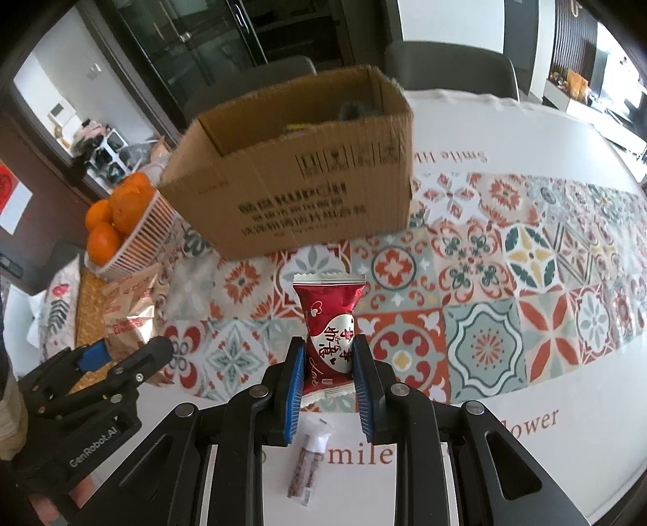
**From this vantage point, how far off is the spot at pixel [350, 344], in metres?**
0.109 m

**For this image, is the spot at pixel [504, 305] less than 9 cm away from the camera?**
no

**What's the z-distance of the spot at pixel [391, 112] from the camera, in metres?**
0.205 m

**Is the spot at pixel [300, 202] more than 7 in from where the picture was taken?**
yes

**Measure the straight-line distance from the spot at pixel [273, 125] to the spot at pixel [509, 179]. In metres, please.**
0.344 m

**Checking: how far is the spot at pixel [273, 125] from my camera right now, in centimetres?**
27.2 cm

